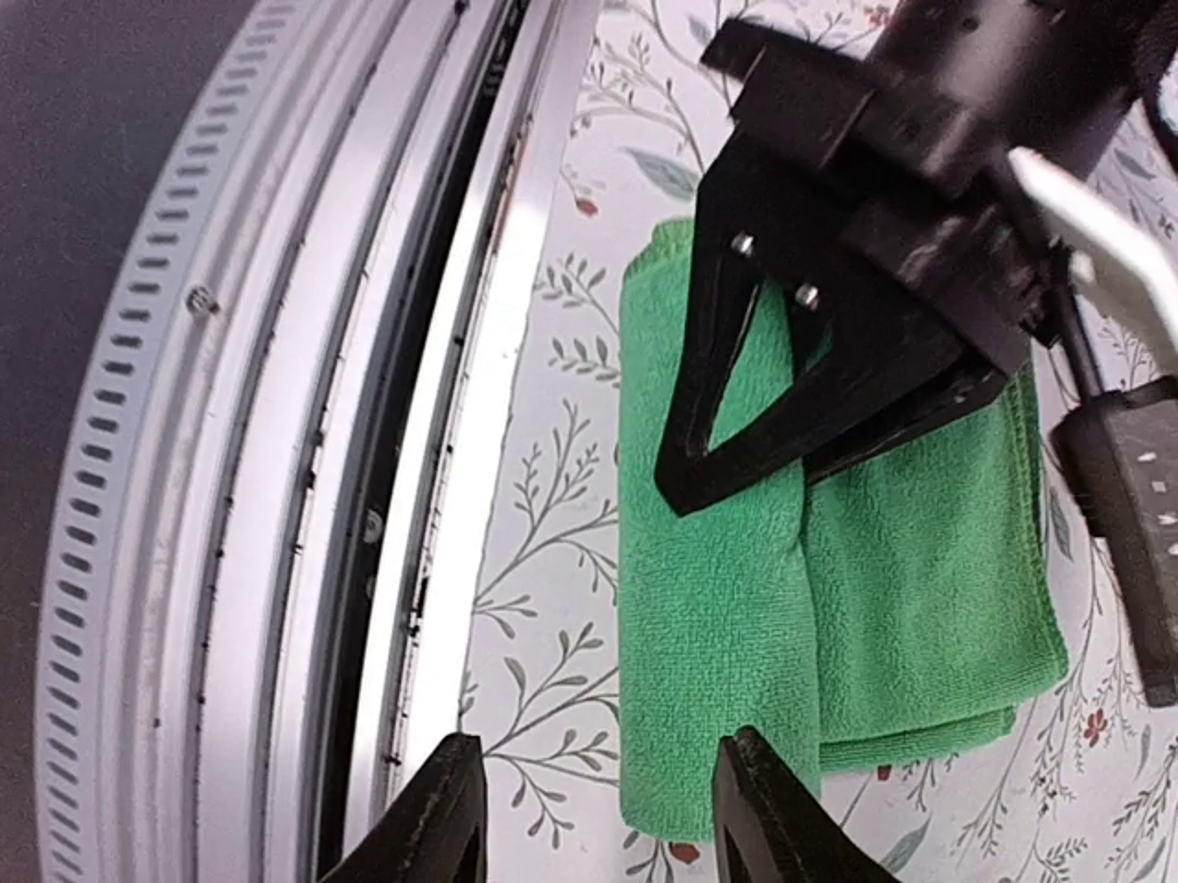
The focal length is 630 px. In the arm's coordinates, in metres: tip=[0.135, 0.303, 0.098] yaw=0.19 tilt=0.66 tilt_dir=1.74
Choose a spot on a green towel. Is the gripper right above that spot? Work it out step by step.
Green towel: pixel (860, 617)
Spot straight below the gripper: (595, 677)
Offset right in the image ≈ 0.081 m
Offset up in the image ≈ 0.014 m
Image right, in the arm's axes = (cos(yaw), sin(yaw)) = (cos(0.19), sin(0.19)) = (0.982, 0.189)
Image up, in the arm's axes = (-sin(yaw), cos(yaw)) = (-0.189, 0.982)
Move = offset right * image right + offset up * image up = 0.081 * (0.982, 0.189) + 0.014 * (-0.189, 0.982) = (0.077, 0.029) m
Goal = tip + move = (0.135, 0.303) + (0.077, 0.029) = (0.212, 0.332) m
Distance to move = sqrt(0.077^2 + 0.029^2) = 0.082 m
Lined up (within 0.02 m)? 0.082 >= 0.02, so no
